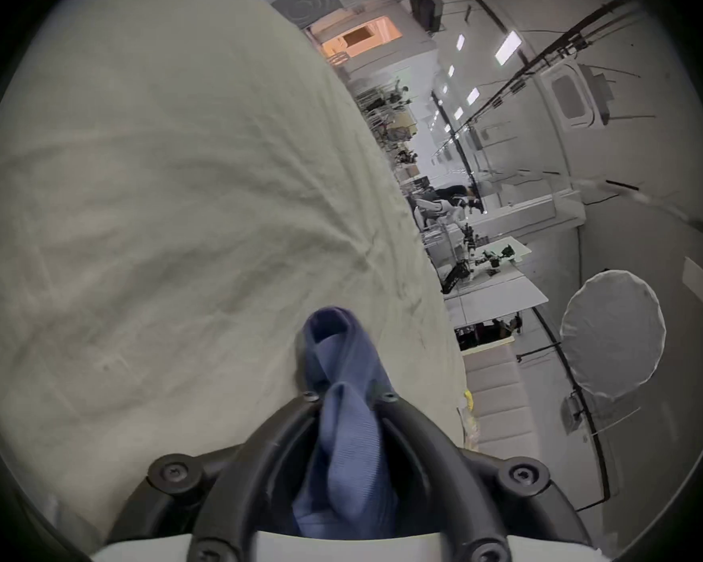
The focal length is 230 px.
The camera is separated from the surface at <421, 196> by 4.15 m.
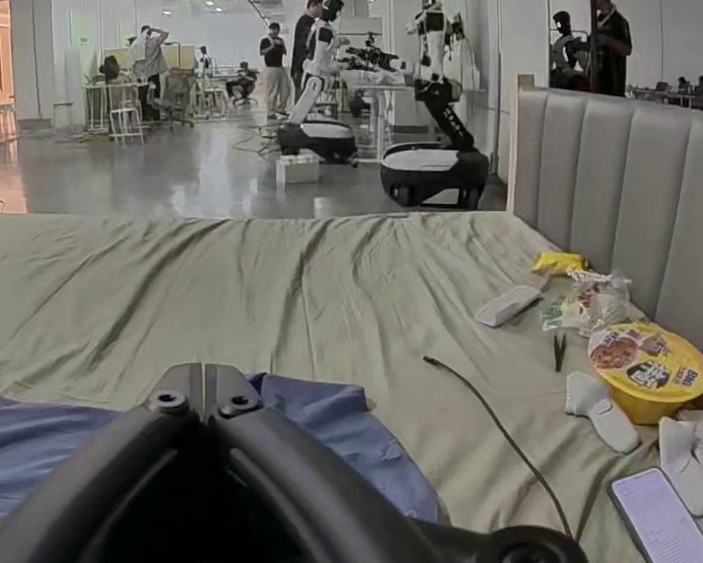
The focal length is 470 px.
The camera is separated from the surface at <15, 224> by 1.05 m.
